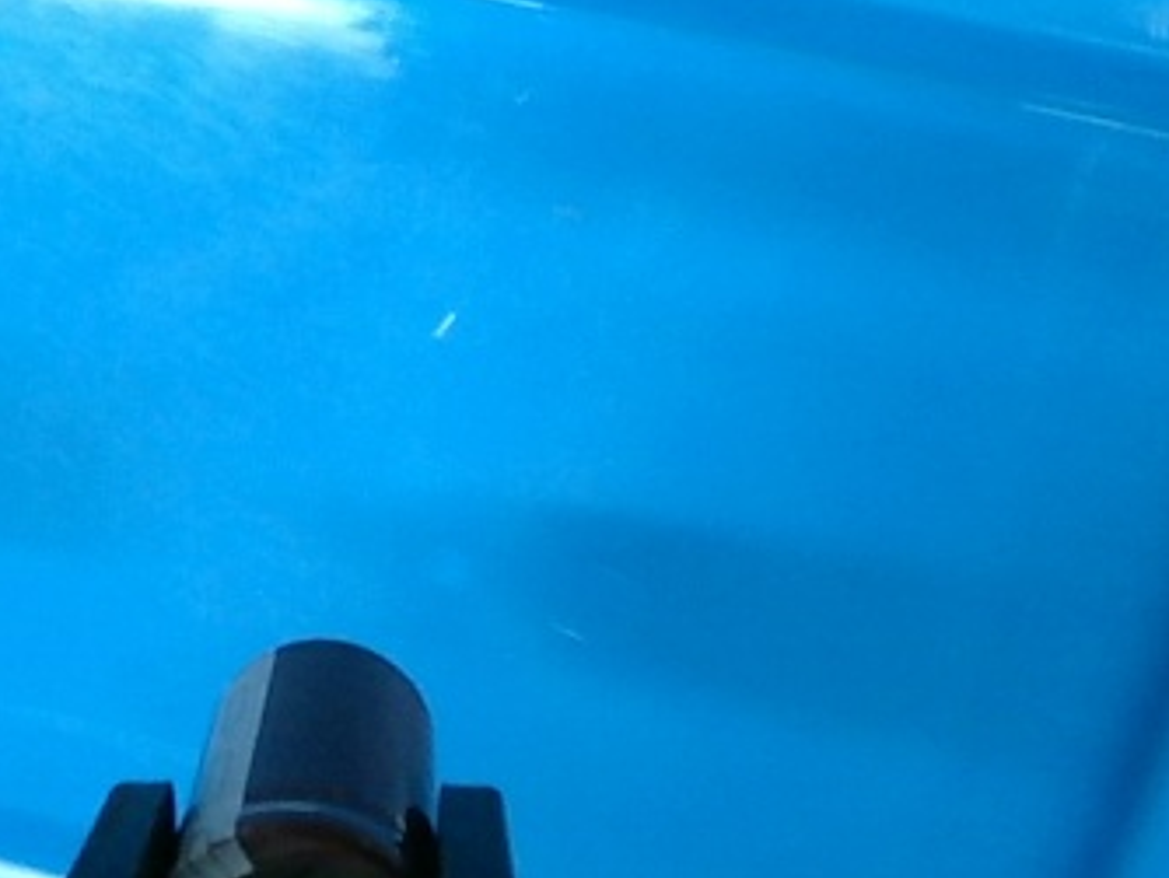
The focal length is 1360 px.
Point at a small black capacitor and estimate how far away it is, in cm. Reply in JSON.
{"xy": [302, 858], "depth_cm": 13.2}
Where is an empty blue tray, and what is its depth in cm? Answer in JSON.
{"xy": [586, 351], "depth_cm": 25.2}
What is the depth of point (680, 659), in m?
0.267
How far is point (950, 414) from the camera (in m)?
0.247
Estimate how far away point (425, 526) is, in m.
0.266
